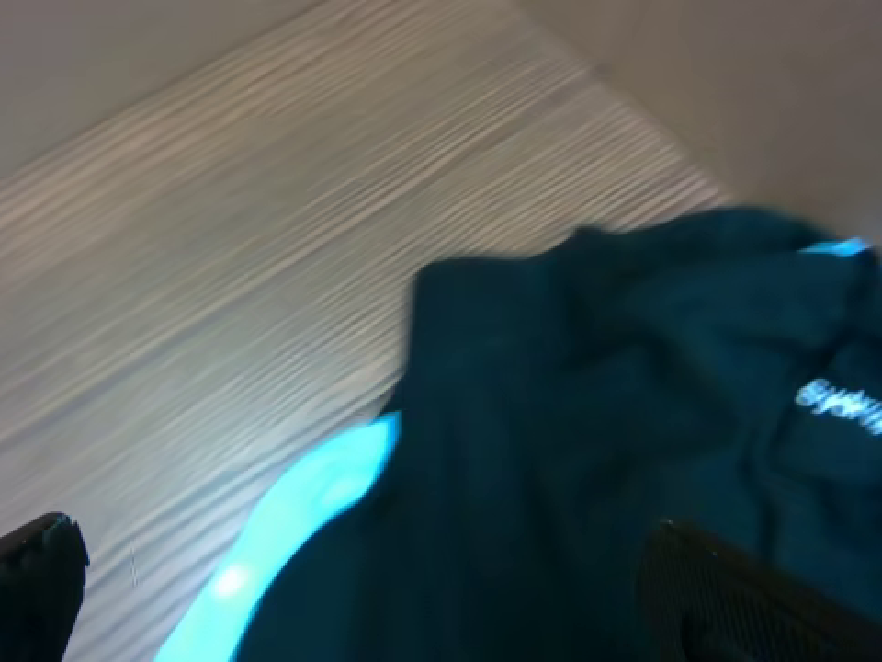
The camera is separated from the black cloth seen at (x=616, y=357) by 31 centimetres.
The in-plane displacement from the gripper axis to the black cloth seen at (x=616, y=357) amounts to 13 centimetres right and 7 centimetres down.
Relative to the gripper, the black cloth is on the right.
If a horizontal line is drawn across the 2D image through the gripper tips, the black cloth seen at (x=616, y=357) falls above it.
